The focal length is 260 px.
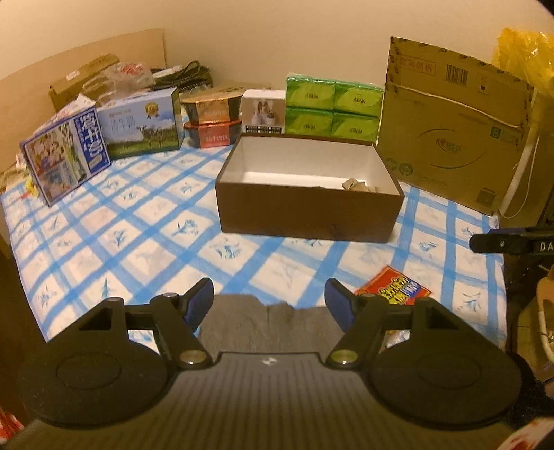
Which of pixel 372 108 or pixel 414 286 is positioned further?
pixel 372 108

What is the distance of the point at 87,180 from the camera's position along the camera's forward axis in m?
0.695

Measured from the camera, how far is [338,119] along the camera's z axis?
2.142 feet

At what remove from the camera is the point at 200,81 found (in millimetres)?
1316

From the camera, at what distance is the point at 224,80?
140.3cm

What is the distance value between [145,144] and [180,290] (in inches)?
23.90

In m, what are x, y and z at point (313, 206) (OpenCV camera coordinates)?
(0.077, -0.022, 0.450)

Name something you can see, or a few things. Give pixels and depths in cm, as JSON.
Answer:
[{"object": "big cardboard box", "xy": [450, 132], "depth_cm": 50.5}, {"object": "grey cloth", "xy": [274, 325], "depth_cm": 29.9}, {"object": "brown open box", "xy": [308, 211], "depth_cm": 45.9}]

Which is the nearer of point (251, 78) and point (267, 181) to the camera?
point (267, 181)

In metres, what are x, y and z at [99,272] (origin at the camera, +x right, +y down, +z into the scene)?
(-0.331, 0.105, 0.420)

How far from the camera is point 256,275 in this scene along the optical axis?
0.435m

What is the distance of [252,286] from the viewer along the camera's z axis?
416mm

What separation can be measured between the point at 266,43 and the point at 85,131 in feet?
3.290

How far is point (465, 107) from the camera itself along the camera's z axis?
445 mm

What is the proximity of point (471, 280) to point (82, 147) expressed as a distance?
1.099 m

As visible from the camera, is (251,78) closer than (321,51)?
No

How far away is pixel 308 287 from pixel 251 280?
9.6 cm

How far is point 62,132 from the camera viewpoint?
0.561 meters
